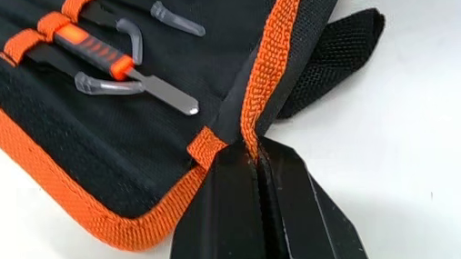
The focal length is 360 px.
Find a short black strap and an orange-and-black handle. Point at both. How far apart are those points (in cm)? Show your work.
Short black strap: pixel (348, 40), depth ≈ 11.4 cm
Orange-and-black handle: pixel (102, 55), depth ≈ 13.3 cm
Offset across the image ≈ 8.5 cm
Depth offset = 13.3 - 11.4 = 1.9 cm
Total distance = √(offset across the image² + depth offset²) = √(8.5² + 1.9²) = 8.7 cm
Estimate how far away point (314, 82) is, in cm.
11.2
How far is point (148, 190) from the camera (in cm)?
10.8
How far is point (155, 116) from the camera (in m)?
0.122
